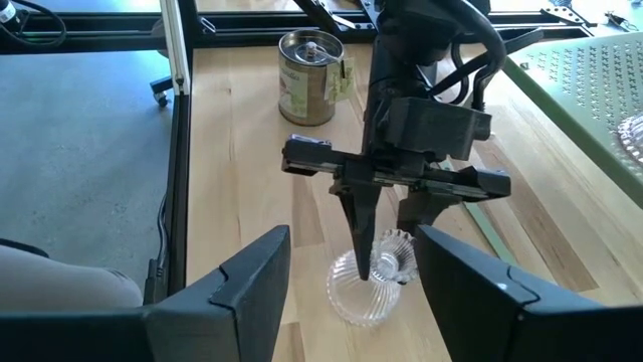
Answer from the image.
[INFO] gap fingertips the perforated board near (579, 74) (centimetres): 30.2
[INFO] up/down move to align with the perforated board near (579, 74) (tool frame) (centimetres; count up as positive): 4.3
